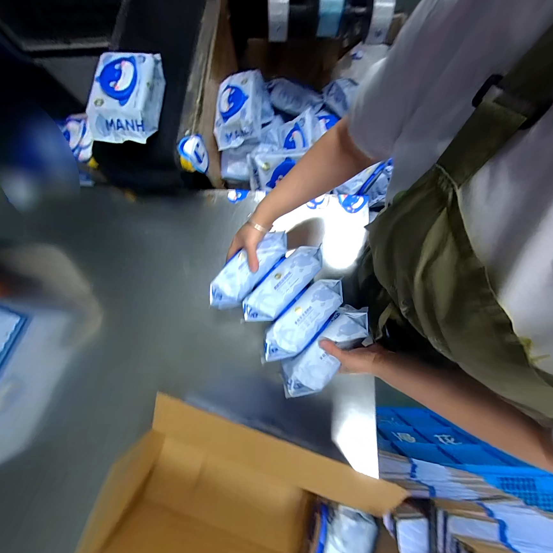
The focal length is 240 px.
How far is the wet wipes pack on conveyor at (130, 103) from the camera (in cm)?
51.8
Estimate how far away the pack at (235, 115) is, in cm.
65.6
